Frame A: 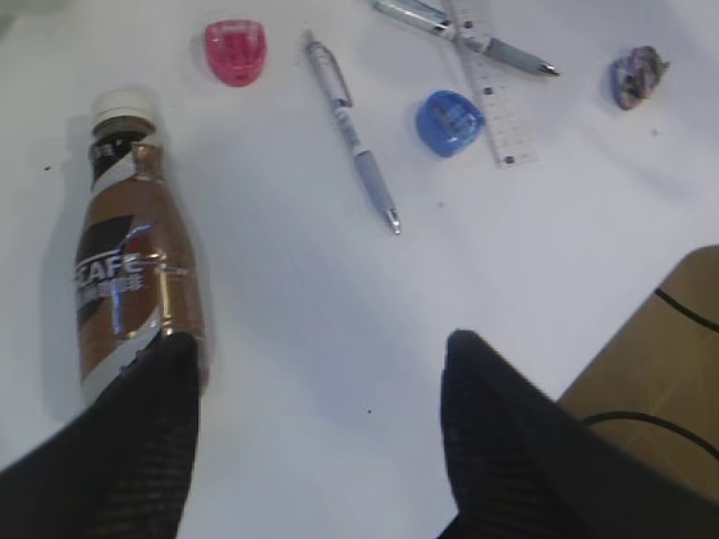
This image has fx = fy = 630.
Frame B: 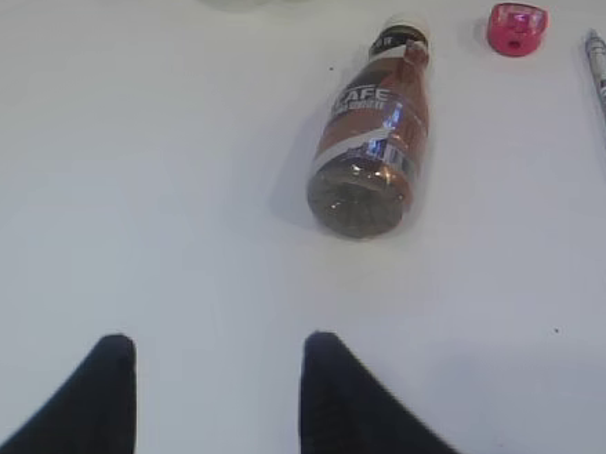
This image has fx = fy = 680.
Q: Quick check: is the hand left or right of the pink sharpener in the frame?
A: left
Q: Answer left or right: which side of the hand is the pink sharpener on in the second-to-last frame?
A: left
